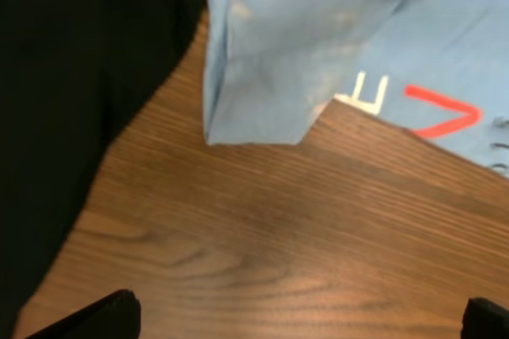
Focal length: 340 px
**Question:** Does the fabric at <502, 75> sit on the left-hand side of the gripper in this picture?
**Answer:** Nope.

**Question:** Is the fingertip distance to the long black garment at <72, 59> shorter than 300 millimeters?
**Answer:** Yep.

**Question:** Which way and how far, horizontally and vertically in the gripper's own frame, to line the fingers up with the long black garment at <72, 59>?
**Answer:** Left by 132 millimeters, up by 54 millimeters.

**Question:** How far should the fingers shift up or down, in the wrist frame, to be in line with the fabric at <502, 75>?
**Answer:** Up by 43 millimeters.

